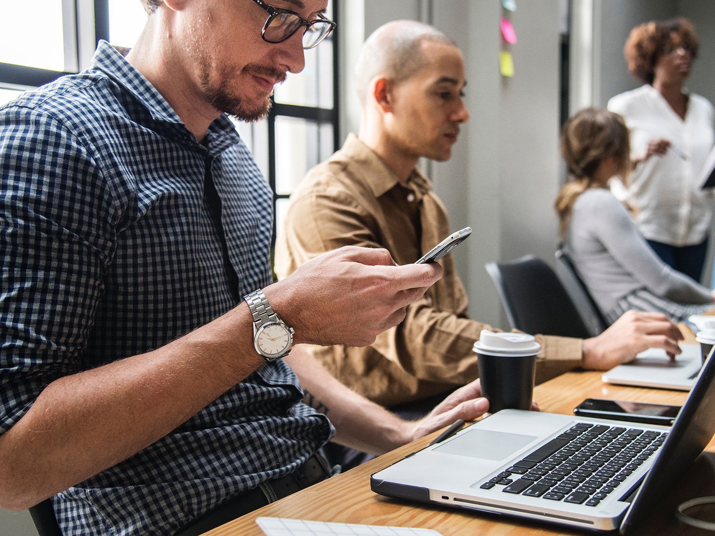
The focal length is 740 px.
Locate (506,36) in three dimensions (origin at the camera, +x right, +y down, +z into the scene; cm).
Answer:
(68, -106, 331)

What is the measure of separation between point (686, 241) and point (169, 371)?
12.1 feet

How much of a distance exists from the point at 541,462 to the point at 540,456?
0.06ft

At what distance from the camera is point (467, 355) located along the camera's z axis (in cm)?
159

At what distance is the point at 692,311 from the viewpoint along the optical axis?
98.2 inches

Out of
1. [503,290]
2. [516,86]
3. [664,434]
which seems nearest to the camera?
[664,434]

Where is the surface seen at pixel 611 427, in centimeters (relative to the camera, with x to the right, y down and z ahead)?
(33, 20, 94)

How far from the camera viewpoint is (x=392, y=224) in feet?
6.12

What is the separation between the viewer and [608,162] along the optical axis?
286 centimetres

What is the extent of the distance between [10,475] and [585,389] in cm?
90

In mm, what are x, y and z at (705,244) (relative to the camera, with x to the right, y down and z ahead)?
(1946, -132, 4025)

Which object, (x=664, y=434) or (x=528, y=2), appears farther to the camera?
(x=528, y=2)

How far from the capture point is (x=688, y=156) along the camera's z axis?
12.9ft

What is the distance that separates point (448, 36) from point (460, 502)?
261 centimetres

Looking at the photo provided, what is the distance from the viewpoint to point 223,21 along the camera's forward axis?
3.53 feet

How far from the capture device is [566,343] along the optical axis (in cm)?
146

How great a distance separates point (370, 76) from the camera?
6.65ft

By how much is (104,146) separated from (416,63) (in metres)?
1.20

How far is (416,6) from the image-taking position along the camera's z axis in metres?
2.88

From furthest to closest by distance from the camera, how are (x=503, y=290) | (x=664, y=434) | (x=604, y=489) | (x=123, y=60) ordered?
1. (x=503, y=290)
2. (x=123, y=60)
3. (x=664, y=434)
4. (x=604, y=489)

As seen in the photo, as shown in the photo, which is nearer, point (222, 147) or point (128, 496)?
point (128, 496)

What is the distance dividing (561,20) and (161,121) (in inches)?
165

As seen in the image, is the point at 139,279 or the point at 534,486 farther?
the point at 139,279
